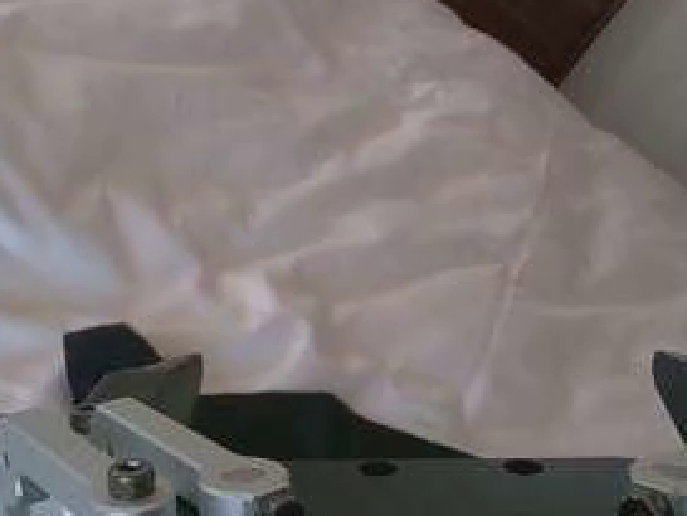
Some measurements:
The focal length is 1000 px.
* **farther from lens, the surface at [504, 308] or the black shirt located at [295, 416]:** surface at [504, 308]
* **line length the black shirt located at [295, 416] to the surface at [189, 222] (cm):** 18.9
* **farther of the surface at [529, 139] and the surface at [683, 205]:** surface at [683, 205]
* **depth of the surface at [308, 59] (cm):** 106.8
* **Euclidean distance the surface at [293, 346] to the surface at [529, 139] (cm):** 78.5
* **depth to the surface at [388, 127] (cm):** 107.6
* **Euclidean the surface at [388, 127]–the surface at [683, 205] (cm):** 74.4
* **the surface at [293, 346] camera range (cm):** 61.5
